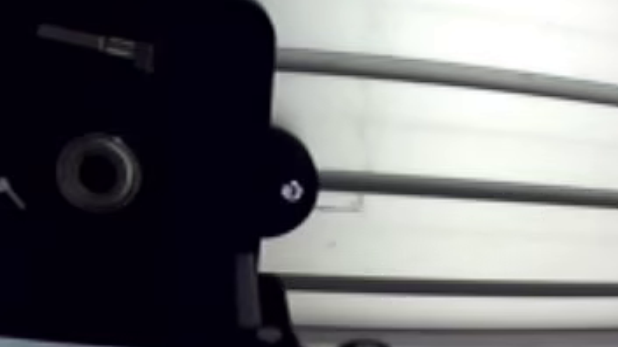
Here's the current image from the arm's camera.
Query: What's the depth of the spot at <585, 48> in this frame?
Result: 10.7 inches.
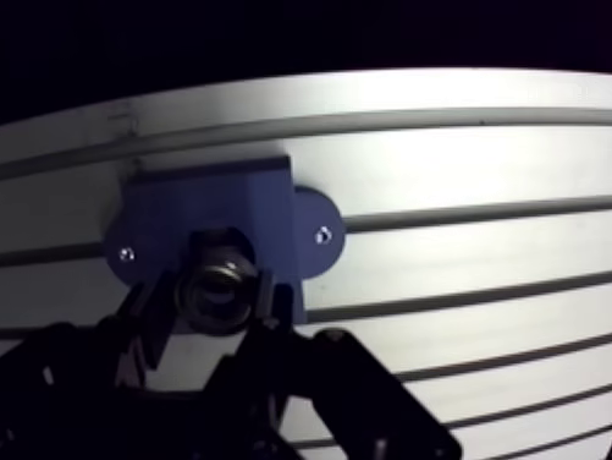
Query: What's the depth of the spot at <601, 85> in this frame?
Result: 8.1 inches.
